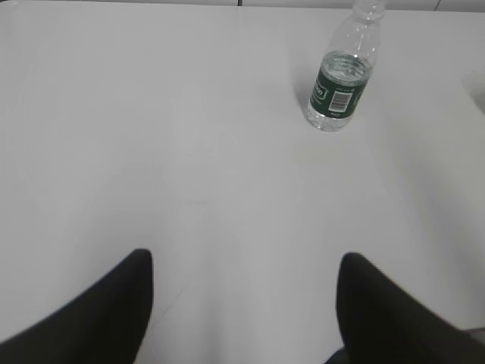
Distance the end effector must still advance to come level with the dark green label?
34.7 cm
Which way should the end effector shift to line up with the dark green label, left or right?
right
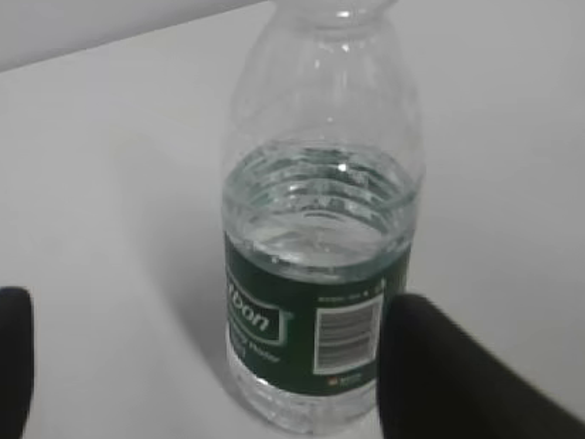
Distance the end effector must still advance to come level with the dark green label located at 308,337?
7.4 cm
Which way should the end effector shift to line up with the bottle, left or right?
right
